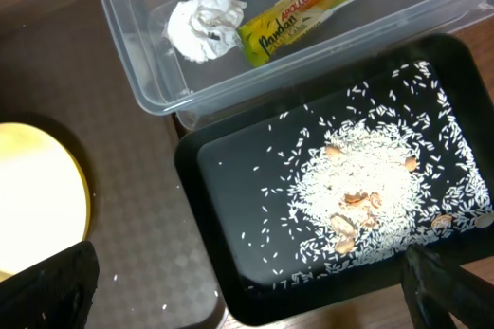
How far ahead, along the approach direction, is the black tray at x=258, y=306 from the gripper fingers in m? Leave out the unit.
0.140
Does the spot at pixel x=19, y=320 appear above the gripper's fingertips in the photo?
no
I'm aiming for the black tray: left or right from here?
right
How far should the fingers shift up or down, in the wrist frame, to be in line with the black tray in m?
down 0.186
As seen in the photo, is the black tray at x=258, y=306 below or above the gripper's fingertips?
below
